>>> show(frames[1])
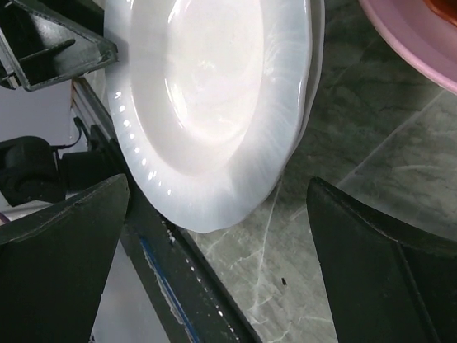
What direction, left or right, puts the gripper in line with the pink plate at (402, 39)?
right
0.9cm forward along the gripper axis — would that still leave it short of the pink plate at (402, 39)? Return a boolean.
true
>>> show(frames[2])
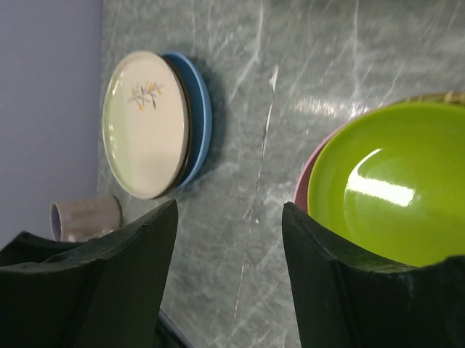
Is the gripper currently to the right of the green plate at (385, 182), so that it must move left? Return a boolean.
false
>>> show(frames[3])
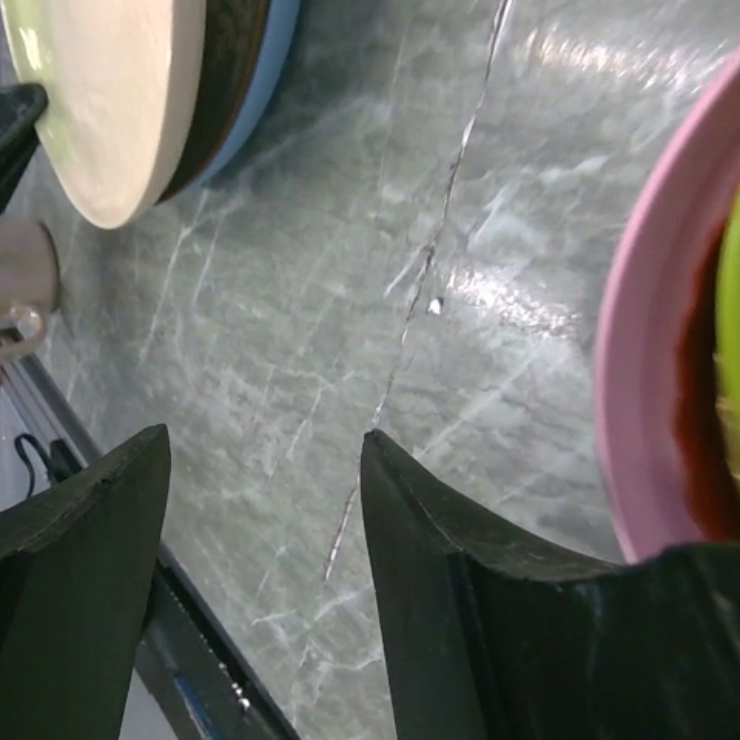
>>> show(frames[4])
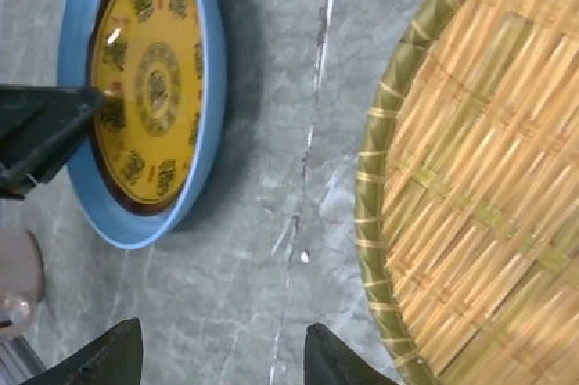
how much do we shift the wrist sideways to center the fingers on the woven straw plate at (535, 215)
9.1cm to the right
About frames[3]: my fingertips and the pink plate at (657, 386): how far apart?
9.1cm
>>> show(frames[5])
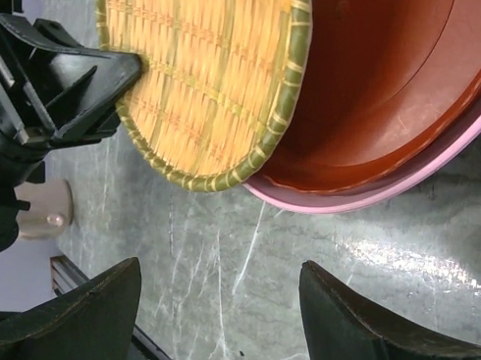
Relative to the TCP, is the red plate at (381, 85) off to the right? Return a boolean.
true
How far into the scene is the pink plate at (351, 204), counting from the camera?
15.8cm
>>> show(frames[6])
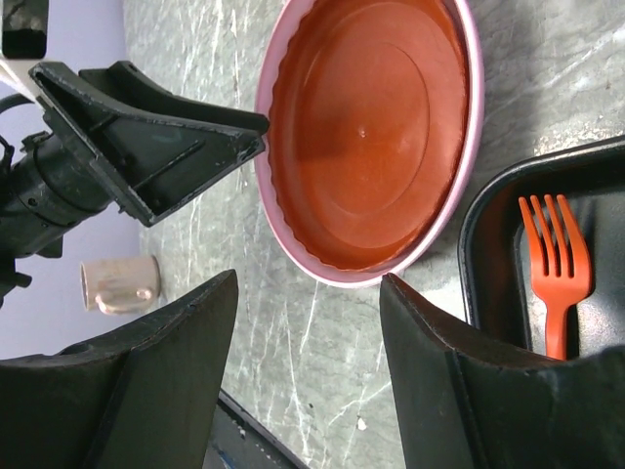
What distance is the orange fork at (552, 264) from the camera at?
15.9cm
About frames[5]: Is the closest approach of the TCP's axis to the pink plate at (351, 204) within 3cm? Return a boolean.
false
